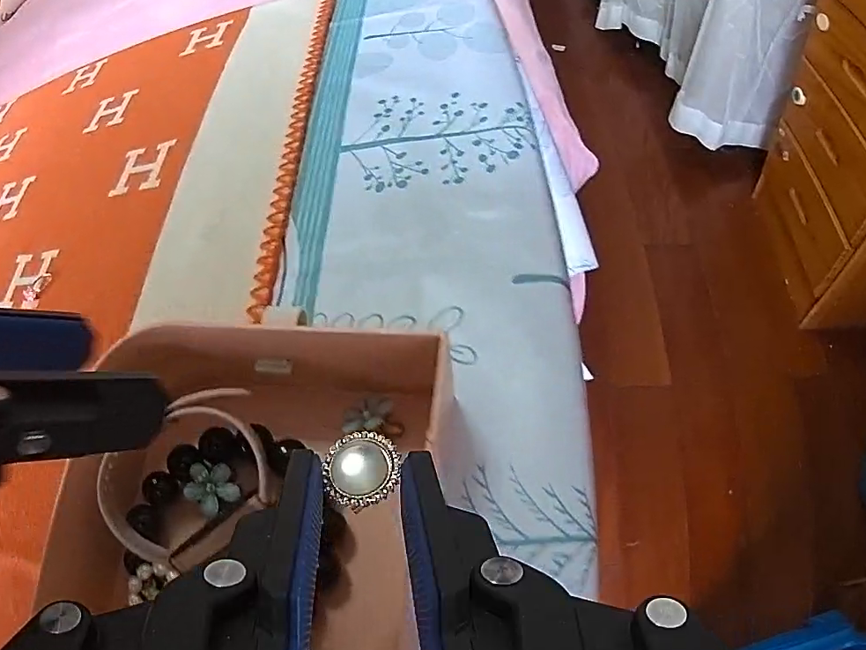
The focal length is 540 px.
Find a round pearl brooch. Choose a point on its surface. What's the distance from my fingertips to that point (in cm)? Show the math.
Where the fingertips would meet: at (361, 487), depth ~ 12.9 cm
Round pearl brooch: at (361, 471), depth ~ 12.3 cm
Forward = object depth - fingertip depth = 12.3 - 12.9 = -0.6 cm
Right of the fingertips ~ 0.0 cm
Down from the fingertips ~ -0.6 cm
Straight-line distance = sqrt(forward**2 + right**2 + down**2) = sqrt((-0.6)**2 + 0.0**2 + (-0.6)**2) = 0.8 cm
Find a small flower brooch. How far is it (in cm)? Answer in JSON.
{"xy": [370, 416], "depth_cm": 20.6}
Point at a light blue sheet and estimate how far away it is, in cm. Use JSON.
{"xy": [423, 156], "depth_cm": 28.2}
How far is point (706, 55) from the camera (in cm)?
83.5
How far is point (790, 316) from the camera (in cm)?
83.4
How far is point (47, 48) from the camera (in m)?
0.956
